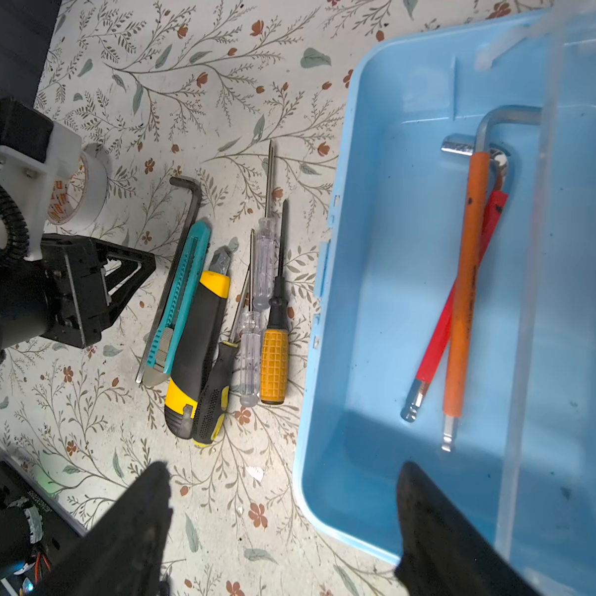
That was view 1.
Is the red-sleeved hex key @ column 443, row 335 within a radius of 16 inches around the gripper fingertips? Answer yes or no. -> yes
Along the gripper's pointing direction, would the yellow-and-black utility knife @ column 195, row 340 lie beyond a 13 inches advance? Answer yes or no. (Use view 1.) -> no
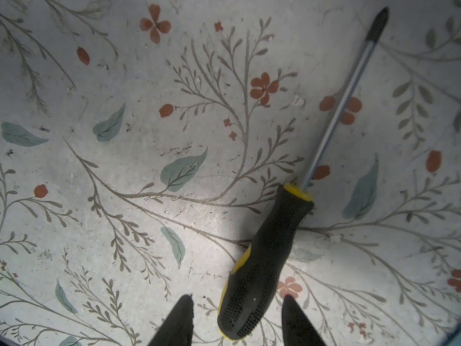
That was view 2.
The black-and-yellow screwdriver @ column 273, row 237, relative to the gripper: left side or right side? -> right
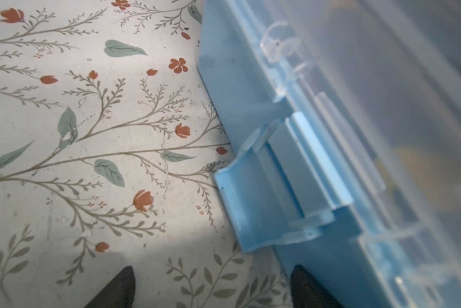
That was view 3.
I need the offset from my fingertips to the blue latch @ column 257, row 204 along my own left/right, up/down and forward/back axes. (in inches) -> right: 1.0 inches, up: 1.1 inches, forward: 0.8 inches
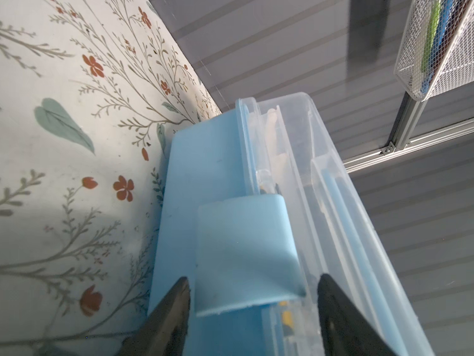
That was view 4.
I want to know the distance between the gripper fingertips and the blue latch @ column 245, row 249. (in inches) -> 0.6 inches
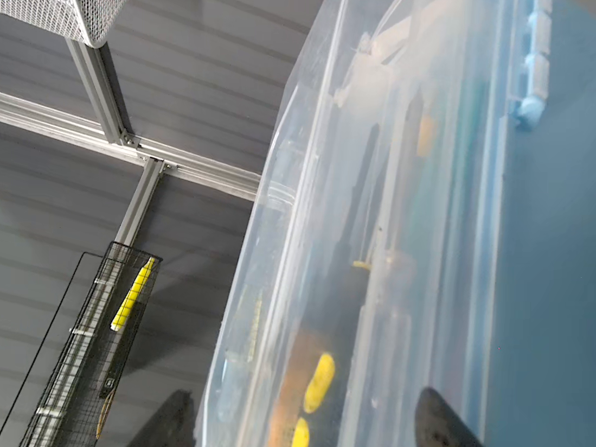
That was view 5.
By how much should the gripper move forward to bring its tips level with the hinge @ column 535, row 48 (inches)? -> 3.0 inches
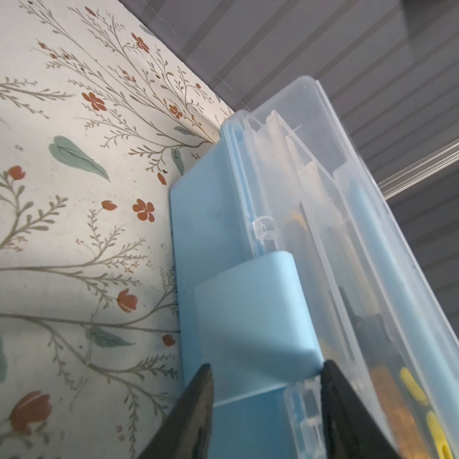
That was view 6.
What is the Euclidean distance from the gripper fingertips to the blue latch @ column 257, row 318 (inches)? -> 0.8 inches
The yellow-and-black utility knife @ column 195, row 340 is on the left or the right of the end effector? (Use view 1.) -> left
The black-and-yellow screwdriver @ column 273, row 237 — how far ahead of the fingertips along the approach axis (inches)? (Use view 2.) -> 0.7 inches
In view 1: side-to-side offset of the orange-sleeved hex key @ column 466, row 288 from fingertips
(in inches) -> right: 4.6 inches
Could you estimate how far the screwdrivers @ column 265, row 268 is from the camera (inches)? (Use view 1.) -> 11.3 inches
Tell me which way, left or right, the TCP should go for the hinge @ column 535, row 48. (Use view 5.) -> right
